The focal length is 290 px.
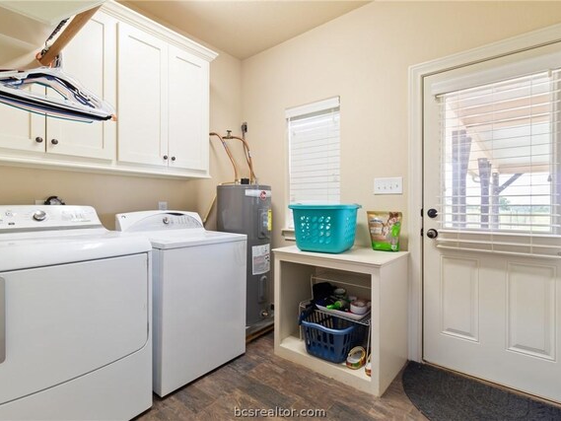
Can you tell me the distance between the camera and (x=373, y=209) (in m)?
2.21

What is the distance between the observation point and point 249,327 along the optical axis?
240 cm

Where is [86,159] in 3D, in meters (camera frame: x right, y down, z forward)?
(-1.16, -0.31, 1.73)

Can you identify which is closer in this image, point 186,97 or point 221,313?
point 221,313

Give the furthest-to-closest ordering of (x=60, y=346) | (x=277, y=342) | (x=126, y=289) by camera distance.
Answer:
(x=277, y=342), (x=126, y=289), (x=60, y=346)

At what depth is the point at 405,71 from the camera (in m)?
2.05

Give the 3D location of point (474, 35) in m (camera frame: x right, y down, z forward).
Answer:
(1.20, -1.07, 1.79)

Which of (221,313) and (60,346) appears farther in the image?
(221,313)

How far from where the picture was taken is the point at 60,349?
46.8 inches

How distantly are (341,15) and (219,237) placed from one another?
2016mm

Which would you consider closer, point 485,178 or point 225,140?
point 485,178

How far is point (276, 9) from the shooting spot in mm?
2258

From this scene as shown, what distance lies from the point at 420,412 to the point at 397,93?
1987 millimetres

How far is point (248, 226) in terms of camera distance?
2.44 m

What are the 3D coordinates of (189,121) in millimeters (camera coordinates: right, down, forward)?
(-715, -698, 2278)

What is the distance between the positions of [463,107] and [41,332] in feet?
8.15

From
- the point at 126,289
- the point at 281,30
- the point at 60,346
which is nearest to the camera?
the point at 60,346

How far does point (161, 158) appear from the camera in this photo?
2.08 m

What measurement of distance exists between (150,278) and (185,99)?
1.43 m

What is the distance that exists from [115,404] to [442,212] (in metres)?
2.12

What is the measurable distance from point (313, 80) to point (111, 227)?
2.02 meters

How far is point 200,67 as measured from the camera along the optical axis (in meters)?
2.36

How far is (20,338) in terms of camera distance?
3.55ft
